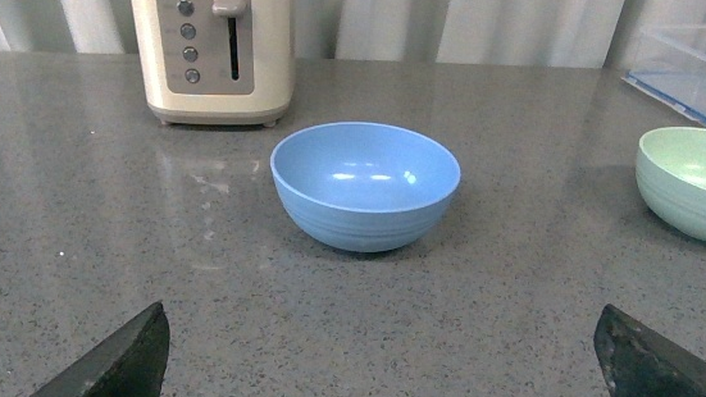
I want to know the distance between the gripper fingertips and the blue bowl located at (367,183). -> 32.5 cm
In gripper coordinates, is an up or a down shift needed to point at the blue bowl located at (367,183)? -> down
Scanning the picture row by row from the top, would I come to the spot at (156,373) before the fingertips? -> no
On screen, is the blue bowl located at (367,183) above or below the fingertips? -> above
